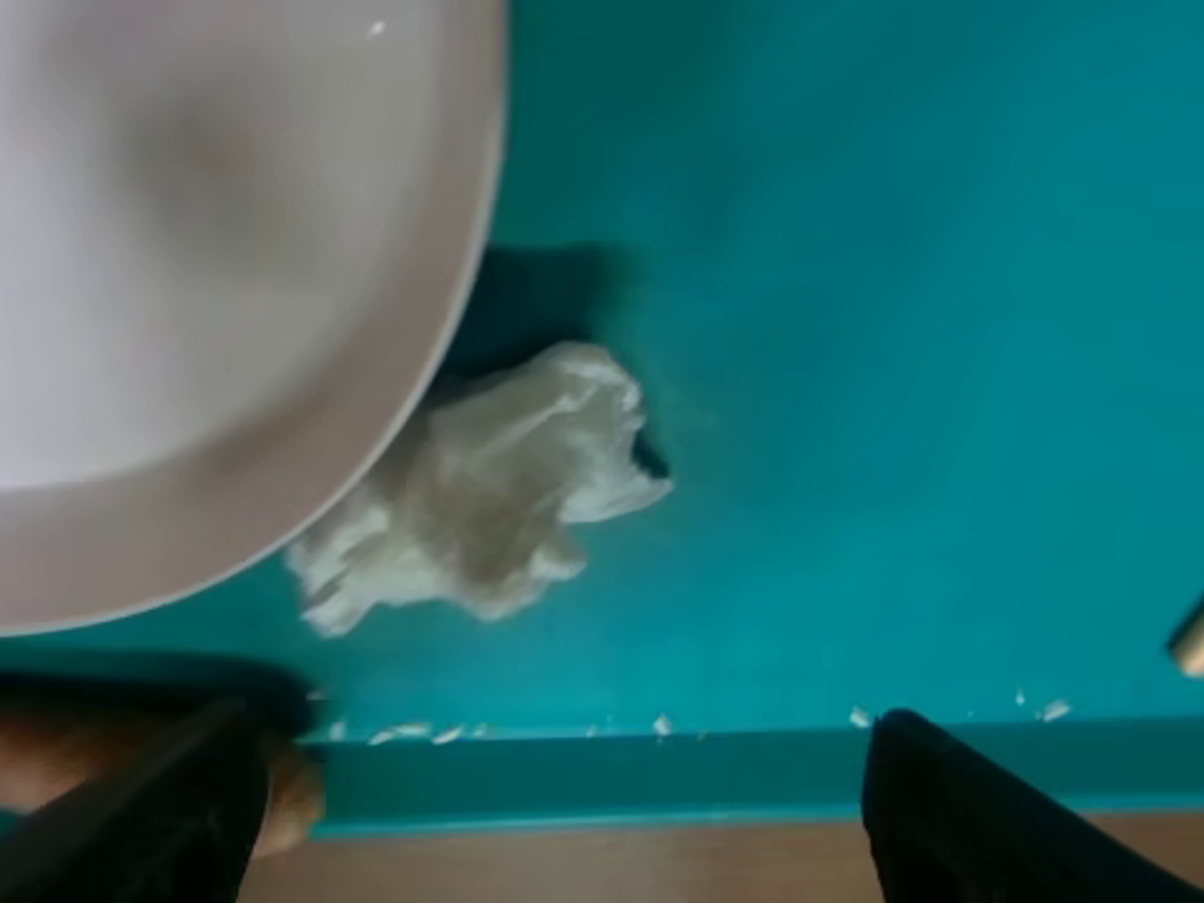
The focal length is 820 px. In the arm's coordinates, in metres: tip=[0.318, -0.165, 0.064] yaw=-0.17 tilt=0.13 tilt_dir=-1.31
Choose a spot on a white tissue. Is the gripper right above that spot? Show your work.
White tissue: at (507, 465)
Spot straight below the gripper: (554, 597)
Offset right in the picture ≈ -0.006 m
Offset up in the picture ≈ 0.016 m
Picture right, in the arm's axes = (cos(yaw), sin(yaw)) = (cos(-0.17), sin(-0.17)) = (0.986, -0.169)
Picture up, in the arm's axes = (-sin(yaw), cos(yaw)) = (0.169, 0.986)
Move = offset right × picture right + offset up × picture up = -0.006 × (0.986, -0.169) + 0.016 × (0.169, 0.986) = (-0.003, 0.017) m
Target = tip + move = (0.318, -0.165) + (-0.003, 0.017) = (0.315, -0.148) m
Length of the move = √((-0.003)² + 0.017²) = 0.017 m
Lined up (within 0.02 m)? 0.017 < 0.02, so yes
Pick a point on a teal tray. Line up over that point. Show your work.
Teal tray: at (949, 234)
Spot straight below the gripper: (554, 597)
Offset right in the picture ≈ 0.062 m
Offset up in the picture ≈ 0.041 m
Picture right, in the arm's axes = (cos(yaw), sin(yaw)) = (cos(-0.17), sin(-0.17)) = (0.986, -0.169)
Picture up, in the arm's axes = (-sin(yaw), cos(yaw)) = (0.169, 0.986)
Move = offset right × picture right + offset up × picture up = 0.062 × (0.986, -0.169) + 0.041 × (0.169, 0.986) = (0.068, 0.030) m
Target = tip + move = (0.318, -0.165) + (0.068, 0.030) = (0.386, -0.135) m
Length of the move = √(0.068² + 0.030²) = 0.074 m
Already lined up (within 0.02 m)? 0.074 ≥ 0.02, so no
